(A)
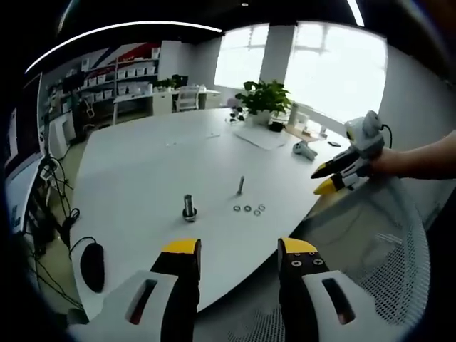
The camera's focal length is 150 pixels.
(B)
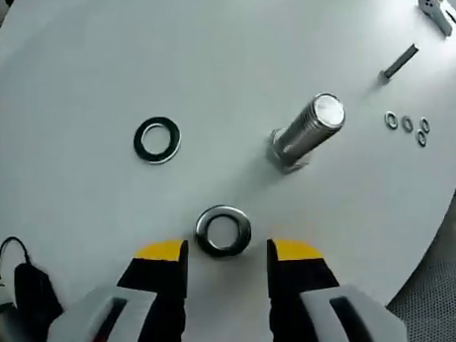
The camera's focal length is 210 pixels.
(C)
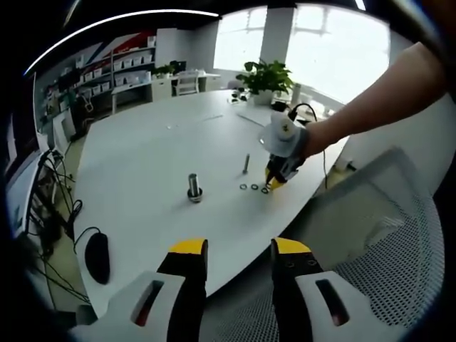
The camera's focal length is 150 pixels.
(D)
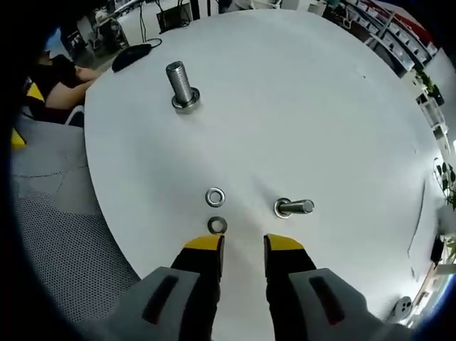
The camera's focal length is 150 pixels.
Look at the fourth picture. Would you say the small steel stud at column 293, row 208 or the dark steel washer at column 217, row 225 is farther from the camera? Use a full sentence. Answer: Of the small steel stud at column 293, row 208 and the dark steel washer at column 217, row 225, the more remote from the camera is the dark steel washer.
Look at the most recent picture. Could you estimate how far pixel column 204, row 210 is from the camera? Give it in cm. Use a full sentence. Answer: The distance between the lens and pixel column 204, row 210 is 14.9 centimetres.
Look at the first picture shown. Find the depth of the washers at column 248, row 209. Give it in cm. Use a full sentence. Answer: The camera sees the washers at column 248, row 209 at a depth of 39.8 centimetres.
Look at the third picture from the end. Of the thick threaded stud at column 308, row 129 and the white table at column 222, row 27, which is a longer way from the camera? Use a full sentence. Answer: In terms of distance to the camera, between the thick threaded stud at column 308, row 129 and the white table at column 222, row 27 the larger belongs to the white table.
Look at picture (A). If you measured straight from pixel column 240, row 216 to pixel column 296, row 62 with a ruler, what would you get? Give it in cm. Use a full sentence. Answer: Between pixel column 240, row 216 and pixel column 296, row 62, the distance is 316.0 centimetres.
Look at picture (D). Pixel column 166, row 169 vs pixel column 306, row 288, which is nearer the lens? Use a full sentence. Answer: Checking pixel column 166, row 169 against pixel column 306, row 288, the one with less depth is pixel column 306, row 288.
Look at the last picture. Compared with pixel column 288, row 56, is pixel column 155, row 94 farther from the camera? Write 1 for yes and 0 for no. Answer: 0
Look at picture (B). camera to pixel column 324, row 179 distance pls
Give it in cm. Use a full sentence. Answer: Pixel column 324, row 179 lies at roughly 14.9 centimetres from the camera.
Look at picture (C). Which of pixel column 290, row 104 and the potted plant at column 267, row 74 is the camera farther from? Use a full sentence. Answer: Of pixel column 290, row 104 and the potted plant at column 267, row 74, the more remote from the camera is pixel column 290, row 104.
